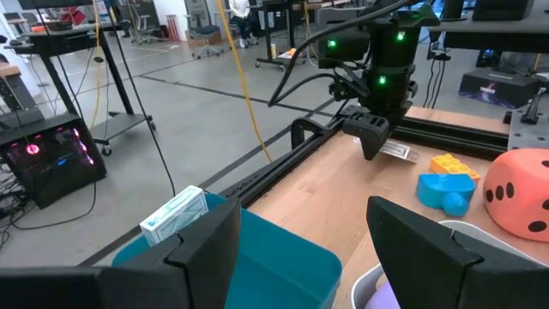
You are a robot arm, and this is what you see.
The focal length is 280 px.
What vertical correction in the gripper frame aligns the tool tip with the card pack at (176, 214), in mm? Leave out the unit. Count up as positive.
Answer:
-88
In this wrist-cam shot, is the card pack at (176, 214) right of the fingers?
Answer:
No.
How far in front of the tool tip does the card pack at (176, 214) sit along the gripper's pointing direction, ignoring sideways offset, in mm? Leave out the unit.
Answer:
137
